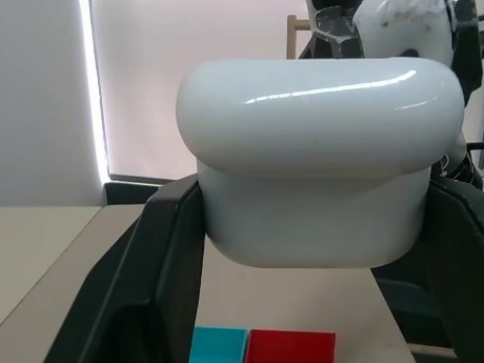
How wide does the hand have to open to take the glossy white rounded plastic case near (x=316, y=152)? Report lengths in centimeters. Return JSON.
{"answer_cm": 4.7}
